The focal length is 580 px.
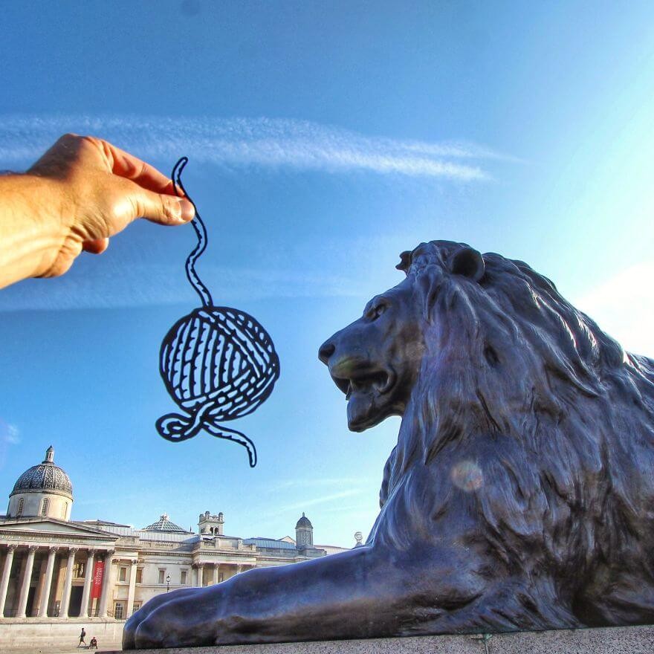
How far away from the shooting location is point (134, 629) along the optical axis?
1.71 meters

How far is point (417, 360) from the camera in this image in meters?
2.24

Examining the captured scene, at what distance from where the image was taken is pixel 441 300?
2.21 m

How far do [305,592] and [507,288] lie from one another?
1341 millimetres

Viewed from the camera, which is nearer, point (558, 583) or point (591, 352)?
point (558, 583)

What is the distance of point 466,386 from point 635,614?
835 millimetres

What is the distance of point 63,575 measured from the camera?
44094 millimetres

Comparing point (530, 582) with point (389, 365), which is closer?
point (530, 582)

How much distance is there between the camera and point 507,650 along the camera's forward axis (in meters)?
1.41

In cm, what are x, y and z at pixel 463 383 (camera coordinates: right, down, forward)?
(46, 19, 197)

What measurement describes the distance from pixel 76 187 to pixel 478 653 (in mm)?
1399

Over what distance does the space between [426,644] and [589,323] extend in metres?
1.42

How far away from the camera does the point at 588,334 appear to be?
219cm

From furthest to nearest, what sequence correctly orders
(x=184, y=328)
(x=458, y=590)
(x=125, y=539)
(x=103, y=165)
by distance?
(x=125, y=539) → (x=184, y=328) → (x=458, y=590) → (x=103, y=165)

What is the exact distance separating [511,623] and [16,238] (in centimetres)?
150

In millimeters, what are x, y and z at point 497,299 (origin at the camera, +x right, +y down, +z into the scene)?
(657, -105, 2230)

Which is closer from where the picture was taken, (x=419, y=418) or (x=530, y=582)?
(x=530, y=582)

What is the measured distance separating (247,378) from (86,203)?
154cm

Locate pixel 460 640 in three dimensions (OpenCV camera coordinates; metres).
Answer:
(0.33, 0.78, 1.44)

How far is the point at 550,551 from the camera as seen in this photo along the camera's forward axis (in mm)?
1679

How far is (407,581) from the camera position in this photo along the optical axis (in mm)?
1640

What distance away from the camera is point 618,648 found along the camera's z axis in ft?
4.52

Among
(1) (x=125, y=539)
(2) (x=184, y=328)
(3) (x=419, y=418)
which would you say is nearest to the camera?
(3) (x=419, y=418)
